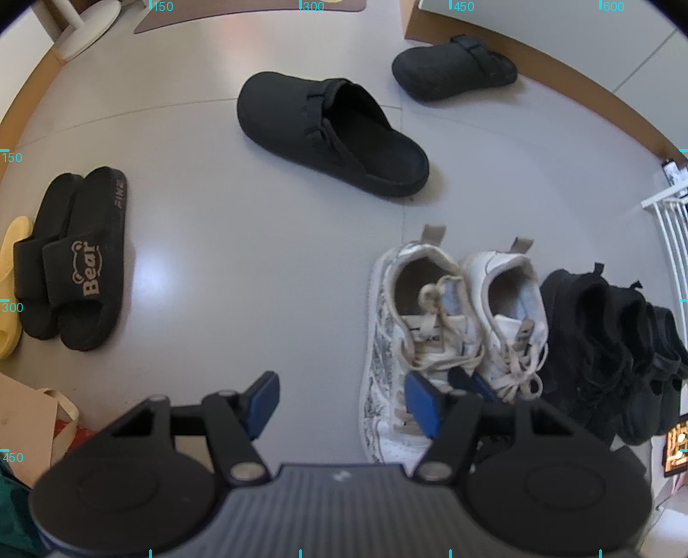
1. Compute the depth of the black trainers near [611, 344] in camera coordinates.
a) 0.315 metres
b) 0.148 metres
a)
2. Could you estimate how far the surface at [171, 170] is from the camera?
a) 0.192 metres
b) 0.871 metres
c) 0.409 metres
c)
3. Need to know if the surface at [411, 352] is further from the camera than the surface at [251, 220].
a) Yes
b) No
b)
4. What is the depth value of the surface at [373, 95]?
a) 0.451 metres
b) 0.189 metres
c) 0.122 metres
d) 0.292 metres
a)
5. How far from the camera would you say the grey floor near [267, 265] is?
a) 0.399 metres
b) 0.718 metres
a)
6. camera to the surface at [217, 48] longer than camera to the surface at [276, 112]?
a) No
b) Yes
b)
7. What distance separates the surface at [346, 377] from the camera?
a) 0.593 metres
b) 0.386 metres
b)
